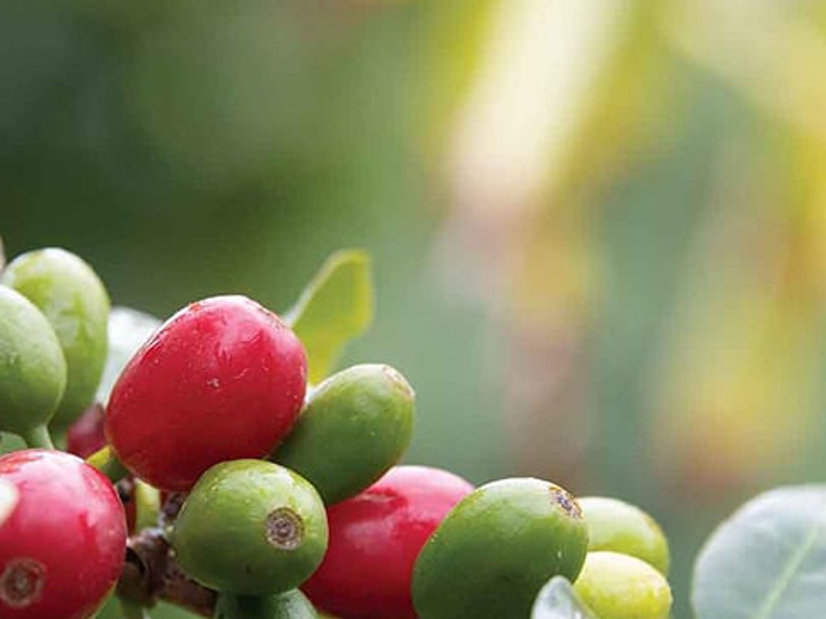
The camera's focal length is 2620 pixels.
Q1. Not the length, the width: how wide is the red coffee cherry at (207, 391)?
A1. About 0.013 metres.

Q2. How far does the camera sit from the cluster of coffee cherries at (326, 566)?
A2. About 0.215 metres.

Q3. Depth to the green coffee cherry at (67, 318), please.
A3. About 0.224 metres.

